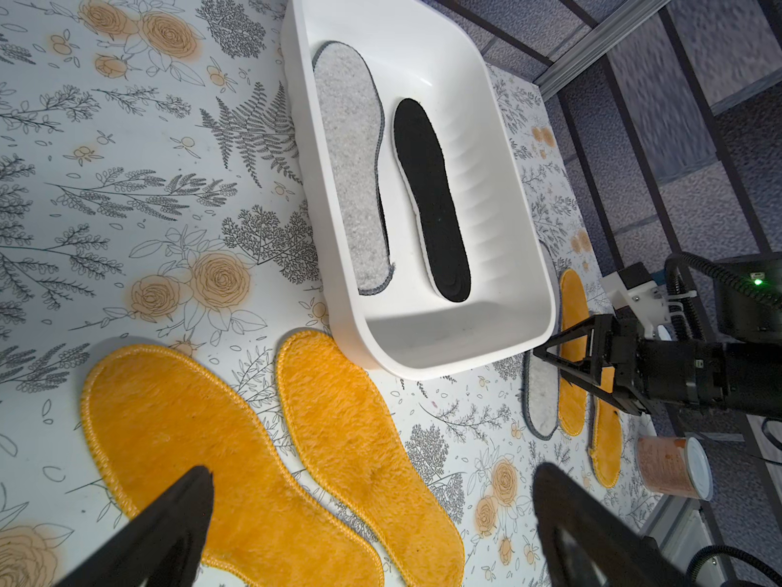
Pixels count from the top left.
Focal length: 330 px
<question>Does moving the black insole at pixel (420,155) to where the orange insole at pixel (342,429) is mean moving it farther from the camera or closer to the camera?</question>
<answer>Closer</answer>
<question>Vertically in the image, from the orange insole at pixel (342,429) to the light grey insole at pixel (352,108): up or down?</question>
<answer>Up</answer>
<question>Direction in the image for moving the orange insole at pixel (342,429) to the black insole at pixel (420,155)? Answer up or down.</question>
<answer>Up</answer>
